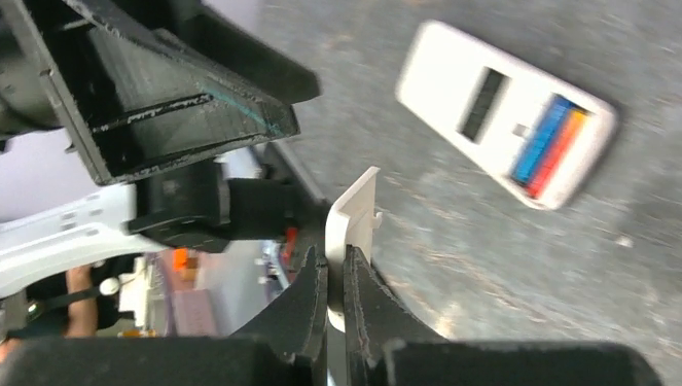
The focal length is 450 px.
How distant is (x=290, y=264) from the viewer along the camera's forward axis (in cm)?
45.7

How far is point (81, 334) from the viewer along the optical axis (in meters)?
1.340

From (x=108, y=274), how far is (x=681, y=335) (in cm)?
145.3

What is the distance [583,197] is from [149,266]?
1302 millimetres

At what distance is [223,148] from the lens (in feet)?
0.621

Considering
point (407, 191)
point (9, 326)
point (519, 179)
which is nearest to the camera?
point (519, 179)

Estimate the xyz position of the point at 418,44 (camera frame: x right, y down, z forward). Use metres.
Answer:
(0.047, -0.091, 0.274)

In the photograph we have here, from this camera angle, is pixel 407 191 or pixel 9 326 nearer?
pixel 407 191

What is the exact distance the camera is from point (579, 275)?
0.199 m

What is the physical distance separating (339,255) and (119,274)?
1410mm

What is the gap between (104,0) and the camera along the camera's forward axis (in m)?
0.171

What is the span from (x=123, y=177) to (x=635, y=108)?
8.43 inches

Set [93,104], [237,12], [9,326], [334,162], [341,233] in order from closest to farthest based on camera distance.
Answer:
[341,233] < [93,104] < [334,162] < [237,12] < [9,326]

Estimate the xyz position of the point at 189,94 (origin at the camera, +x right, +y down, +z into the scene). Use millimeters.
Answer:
(-61, -40, 181)

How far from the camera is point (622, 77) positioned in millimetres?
186

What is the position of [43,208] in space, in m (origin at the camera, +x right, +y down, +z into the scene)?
(-0.443, 0.023, 0.659)

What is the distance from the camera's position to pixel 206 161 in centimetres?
40.5

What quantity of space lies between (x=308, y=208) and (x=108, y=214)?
0.178m

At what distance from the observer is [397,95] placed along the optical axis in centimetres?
32.3

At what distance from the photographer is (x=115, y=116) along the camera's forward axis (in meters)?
0.184

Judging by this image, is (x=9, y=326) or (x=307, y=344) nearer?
(x=307, y=344)

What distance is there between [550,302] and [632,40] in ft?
0.394

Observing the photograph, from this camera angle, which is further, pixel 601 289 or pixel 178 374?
pixel 601 289
